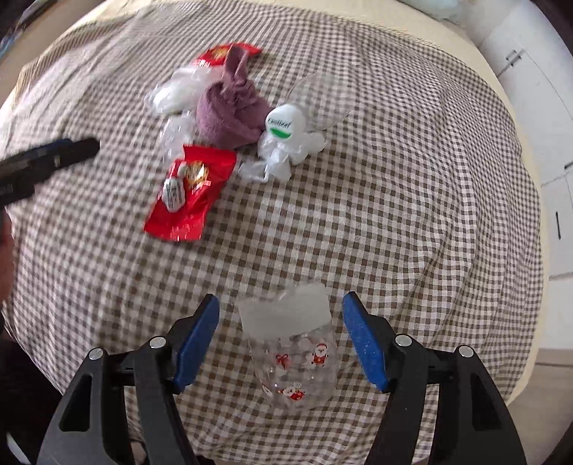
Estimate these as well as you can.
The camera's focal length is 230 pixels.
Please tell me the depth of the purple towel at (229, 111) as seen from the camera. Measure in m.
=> 0.178 meters
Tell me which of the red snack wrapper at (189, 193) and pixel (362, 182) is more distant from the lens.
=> pixel (362, 182)
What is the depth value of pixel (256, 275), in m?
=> 0.194 meters
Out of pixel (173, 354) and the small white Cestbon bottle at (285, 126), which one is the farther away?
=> the small white Cestbon bottle at (285, 126)
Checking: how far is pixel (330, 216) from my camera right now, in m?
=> 0.217 meters
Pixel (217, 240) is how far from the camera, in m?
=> 0.196 meters
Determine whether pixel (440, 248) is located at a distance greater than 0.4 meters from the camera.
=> no
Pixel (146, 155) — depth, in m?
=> 0.209 meters
